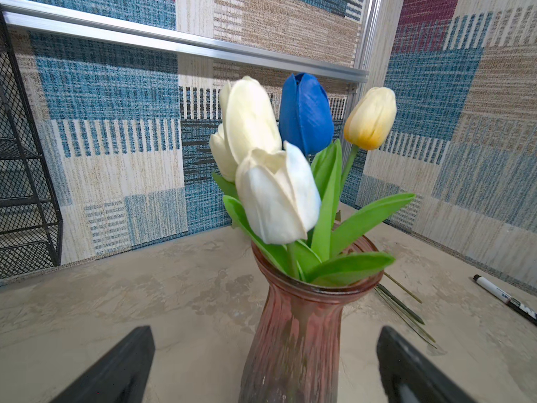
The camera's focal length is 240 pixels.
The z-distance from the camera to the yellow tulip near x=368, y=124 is 17.6cm.
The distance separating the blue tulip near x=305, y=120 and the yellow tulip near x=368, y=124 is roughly 7.4cm.
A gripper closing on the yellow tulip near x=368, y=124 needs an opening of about 3.1cm.
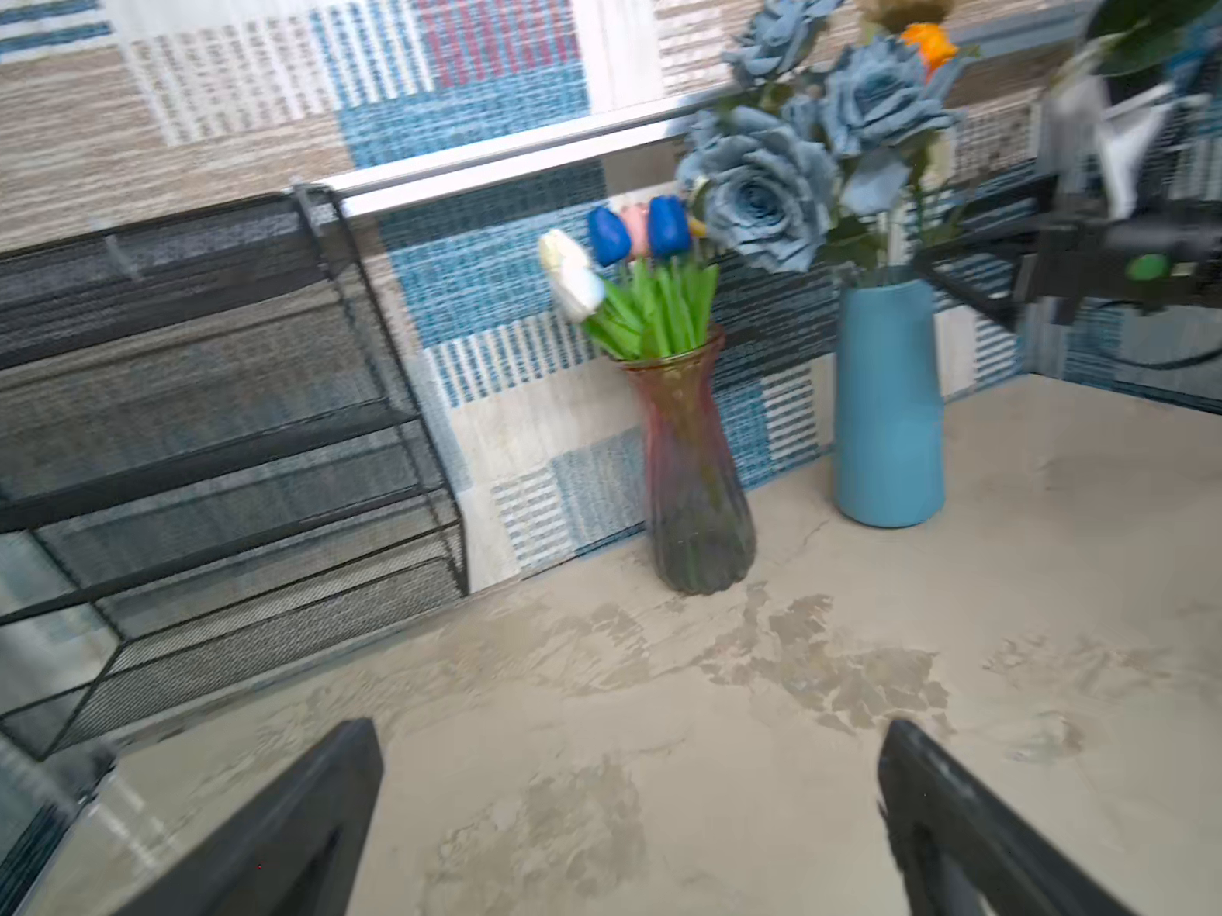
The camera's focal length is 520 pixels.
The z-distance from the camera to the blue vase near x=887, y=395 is 45.2cm.
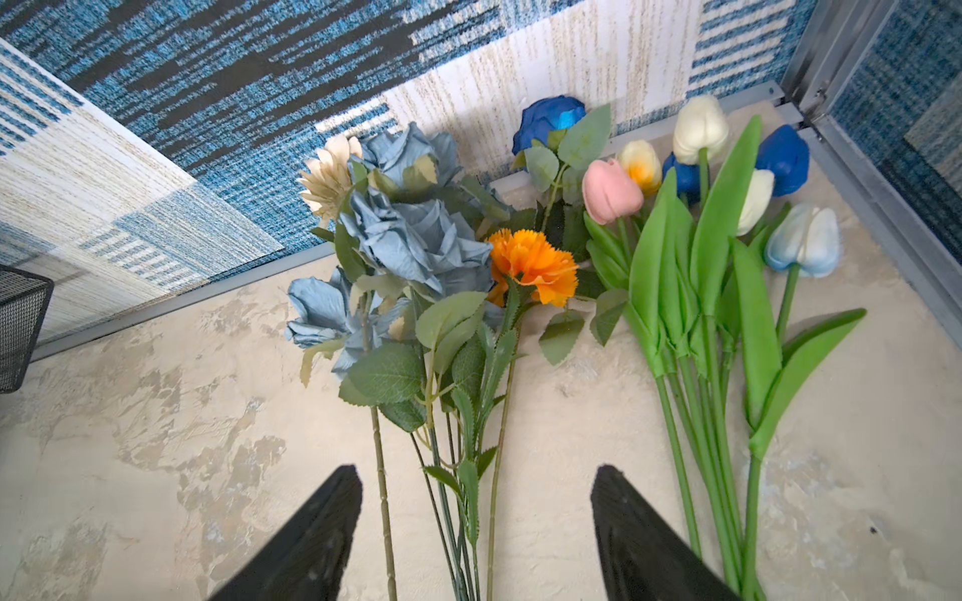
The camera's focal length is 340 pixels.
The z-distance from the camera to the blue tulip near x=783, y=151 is 22.9cm.
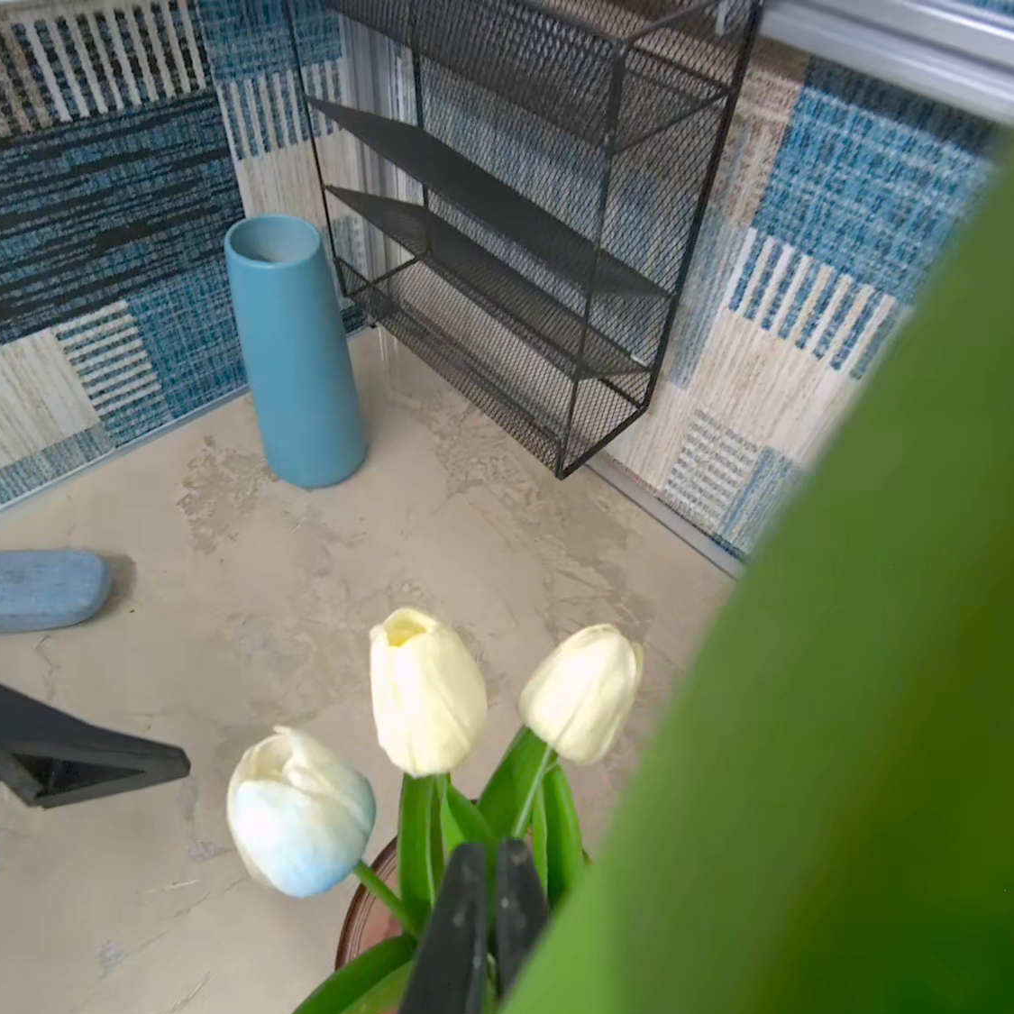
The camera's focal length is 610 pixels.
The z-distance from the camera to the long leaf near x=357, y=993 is 19.4cm.
